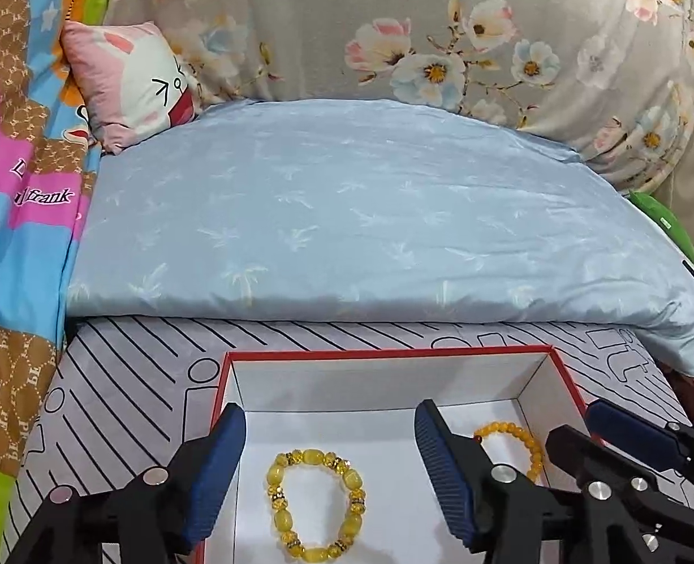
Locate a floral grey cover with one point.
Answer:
(440,22)

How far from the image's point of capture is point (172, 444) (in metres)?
0.20

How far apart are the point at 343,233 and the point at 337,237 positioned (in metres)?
0.01

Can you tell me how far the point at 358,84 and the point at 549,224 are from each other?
26.94 inches

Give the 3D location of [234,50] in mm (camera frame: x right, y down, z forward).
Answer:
(-292, -645, 763)

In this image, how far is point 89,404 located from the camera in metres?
0.21

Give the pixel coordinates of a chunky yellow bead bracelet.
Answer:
(315, 504)

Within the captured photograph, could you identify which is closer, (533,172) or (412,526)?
(412,526)

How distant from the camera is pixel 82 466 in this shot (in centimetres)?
16.6

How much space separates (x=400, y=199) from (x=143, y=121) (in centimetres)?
58.9

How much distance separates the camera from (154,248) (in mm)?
316

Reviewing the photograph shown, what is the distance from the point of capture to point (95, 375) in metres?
0.23

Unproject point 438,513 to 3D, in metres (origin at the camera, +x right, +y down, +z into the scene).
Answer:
(0.061, 0.145, 0.180)

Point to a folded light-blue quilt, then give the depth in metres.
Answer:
(373, 219), 0.399 metres

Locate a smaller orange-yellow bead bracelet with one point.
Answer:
(511,442)

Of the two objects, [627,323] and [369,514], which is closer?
[369,514]

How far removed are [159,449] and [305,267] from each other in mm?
196

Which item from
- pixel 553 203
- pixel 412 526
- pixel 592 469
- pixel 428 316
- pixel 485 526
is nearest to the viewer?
pixel 485 526

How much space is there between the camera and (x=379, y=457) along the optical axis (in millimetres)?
211

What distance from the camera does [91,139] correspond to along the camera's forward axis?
52.5 centimetres

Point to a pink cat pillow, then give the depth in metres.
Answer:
[129, 83], 0.547 metres

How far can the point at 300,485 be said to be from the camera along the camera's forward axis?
18.9 centimetres
